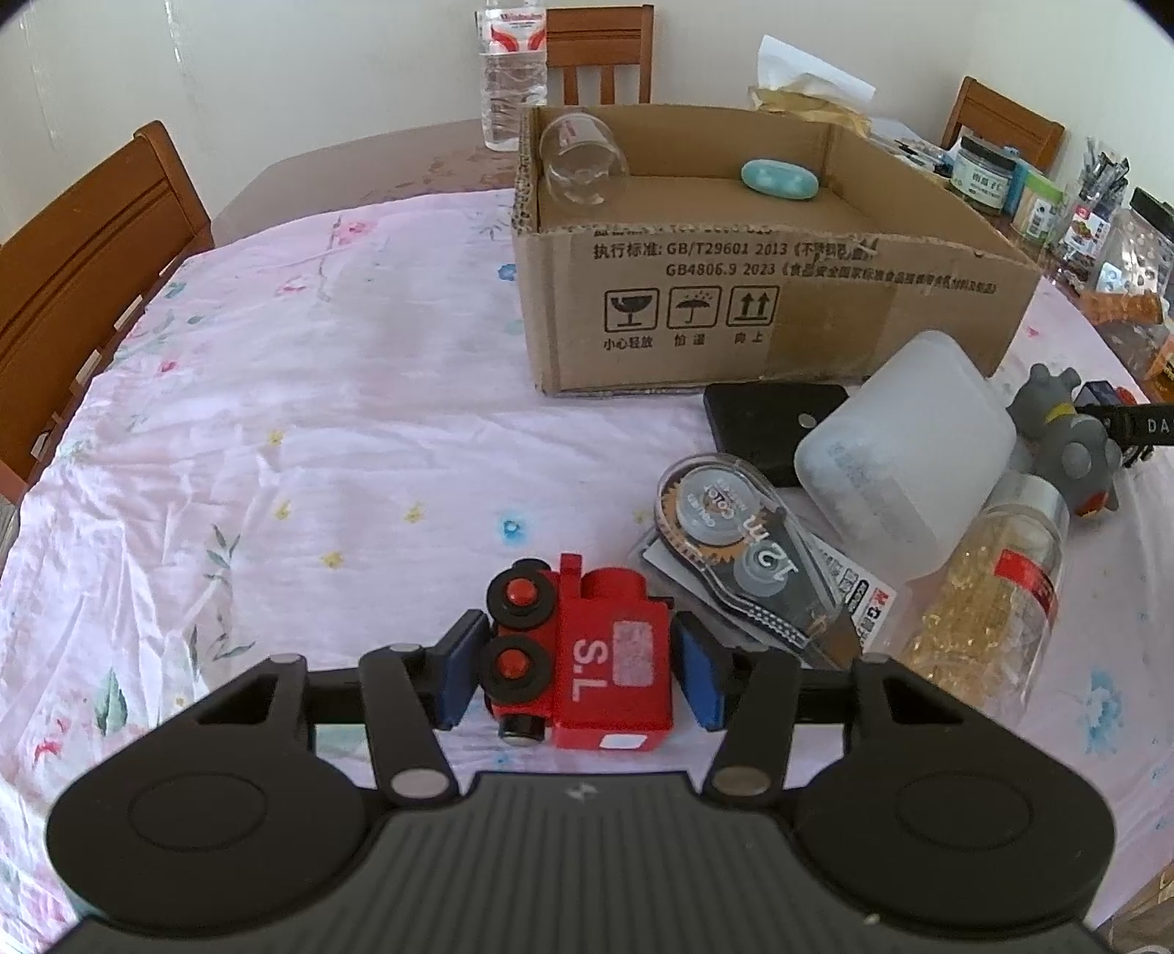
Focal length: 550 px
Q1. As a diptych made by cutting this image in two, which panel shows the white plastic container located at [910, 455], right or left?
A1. Right

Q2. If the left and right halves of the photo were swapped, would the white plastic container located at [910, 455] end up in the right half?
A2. No

